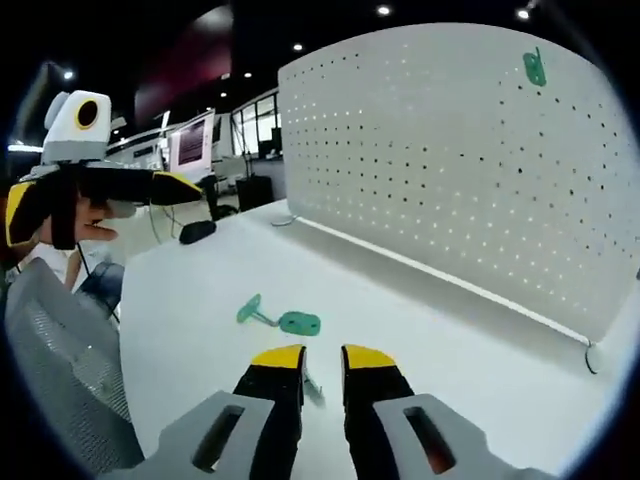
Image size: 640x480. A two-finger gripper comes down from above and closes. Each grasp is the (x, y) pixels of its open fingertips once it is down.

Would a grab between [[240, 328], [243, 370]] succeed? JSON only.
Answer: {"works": false, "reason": "misses"}

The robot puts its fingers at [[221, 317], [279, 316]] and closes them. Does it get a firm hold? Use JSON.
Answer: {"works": true}

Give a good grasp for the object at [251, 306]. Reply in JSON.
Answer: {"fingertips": [[248, 298], [256, 329]]}

